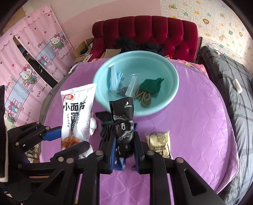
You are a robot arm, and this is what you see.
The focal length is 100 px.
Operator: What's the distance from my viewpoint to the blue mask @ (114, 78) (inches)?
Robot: 13in
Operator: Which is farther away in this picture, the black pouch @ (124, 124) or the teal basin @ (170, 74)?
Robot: The teal basin
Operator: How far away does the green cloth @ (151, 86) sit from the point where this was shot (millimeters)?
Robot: 315mm
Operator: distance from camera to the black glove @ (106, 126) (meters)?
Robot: 0.29m
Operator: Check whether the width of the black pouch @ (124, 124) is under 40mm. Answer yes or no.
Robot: Yes
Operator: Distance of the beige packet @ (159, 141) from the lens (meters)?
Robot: 0.26m
